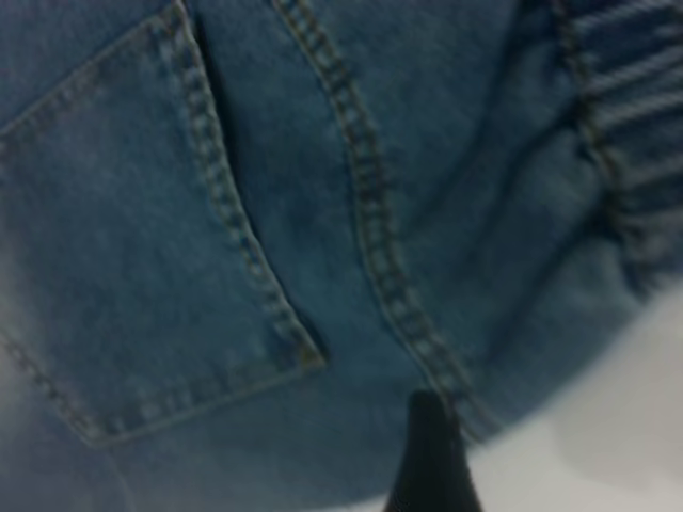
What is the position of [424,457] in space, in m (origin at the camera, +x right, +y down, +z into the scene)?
(0.013, 0.030, 0.099)

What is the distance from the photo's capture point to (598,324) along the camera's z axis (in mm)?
176

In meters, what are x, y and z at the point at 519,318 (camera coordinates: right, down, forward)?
(0.051, 0.016, 0.182)

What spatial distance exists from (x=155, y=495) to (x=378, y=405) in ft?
0.364

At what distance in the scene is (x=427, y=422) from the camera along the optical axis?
4.29 inches

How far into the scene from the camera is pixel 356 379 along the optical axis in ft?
0.676

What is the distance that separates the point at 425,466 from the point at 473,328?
9.5 cm

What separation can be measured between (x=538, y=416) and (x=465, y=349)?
33 mm

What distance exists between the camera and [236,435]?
234 mm

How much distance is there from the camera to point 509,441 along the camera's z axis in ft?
0.673

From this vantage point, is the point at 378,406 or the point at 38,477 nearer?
the point at 378,406

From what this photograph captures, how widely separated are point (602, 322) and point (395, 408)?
0.219ft

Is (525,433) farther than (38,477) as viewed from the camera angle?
No

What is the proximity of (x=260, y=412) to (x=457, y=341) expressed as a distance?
7.7 centimetres

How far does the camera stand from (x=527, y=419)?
199 mm

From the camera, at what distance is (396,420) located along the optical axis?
0.671ft

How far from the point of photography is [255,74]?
7.64 inches

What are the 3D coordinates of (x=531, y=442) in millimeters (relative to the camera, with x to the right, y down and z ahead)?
(61, 56, 203)

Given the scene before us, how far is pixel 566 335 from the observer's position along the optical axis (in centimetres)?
18.0
